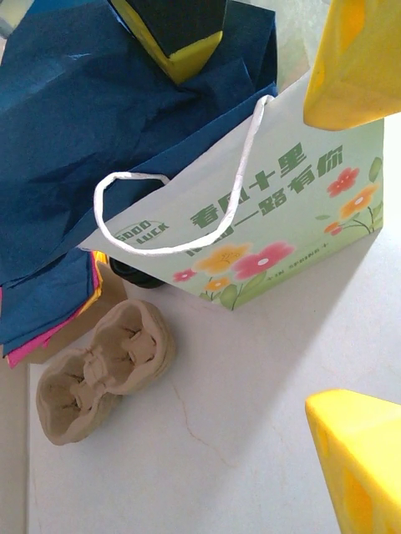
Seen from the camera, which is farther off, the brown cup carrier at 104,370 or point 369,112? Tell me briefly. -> Probably the brown cup carrier at 104,370.
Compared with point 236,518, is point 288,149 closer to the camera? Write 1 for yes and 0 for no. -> 1
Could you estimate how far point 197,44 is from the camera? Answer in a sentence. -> It's 17.8 centimeters away.
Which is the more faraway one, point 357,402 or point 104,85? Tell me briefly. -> Point 104,85, I'd say.
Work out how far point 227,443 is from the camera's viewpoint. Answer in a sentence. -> I'd estimate 37.9 centimeters.
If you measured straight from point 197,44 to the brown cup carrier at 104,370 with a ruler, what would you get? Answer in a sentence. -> I'd say 36.3 centimeters.
